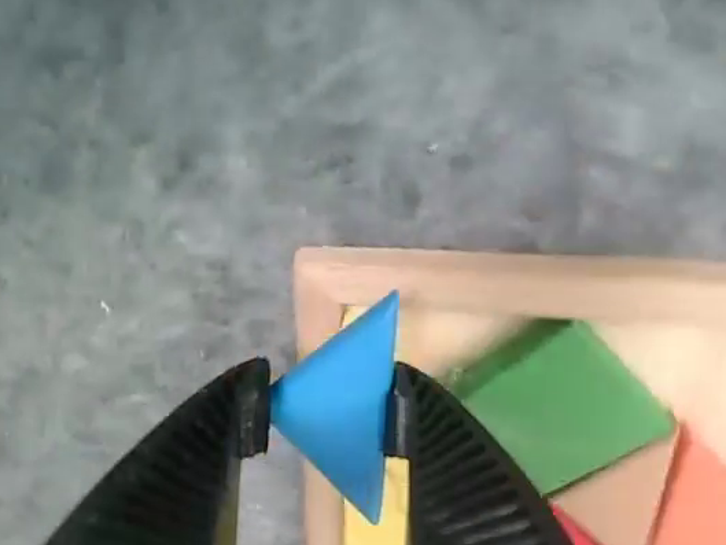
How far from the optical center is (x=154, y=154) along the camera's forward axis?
13.2cm

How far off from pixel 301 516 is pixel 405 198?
0.098 metres

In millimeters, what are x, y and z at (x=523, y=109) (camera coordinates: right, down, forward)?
(31, -31, 120)

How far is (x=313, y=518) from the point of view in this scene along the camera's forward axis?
168mm

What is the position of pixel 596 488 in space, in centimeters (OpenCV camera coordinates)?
(5.7, 5.2, 15.1)

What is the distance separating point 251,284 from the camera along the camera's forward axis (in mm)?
143

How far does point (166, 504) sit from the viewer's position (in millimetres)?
87

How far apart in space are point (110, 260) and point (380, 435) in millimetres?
74

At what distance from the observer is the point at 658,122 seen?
119 millimetres

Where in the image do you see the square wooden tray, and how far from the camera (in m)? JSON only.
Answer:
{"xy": [317, 277], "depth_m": 0.137}

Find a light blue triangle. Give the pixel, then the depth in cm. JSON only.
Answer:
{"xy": [343, 416], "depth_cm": 12.0}

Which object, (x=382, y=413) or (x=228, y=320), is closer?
(x=382, y=413)

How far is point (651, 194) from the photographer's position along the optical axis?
0.125 metres

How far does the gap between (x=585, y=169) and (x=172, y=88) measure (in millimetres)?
84

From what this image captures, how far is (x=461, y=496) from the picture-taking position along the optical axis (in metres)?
0.091

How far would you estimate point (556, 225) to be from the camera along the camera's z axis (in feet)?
0.427

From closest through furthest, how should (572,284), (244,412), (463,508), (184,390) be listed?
1. (463,508)
2. (244,412)
3. (572,284)
4. (184,390)

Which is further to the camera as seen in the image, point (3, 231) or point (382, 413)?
point (3, 231)

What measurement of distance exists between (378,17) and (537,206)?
0.049 metres
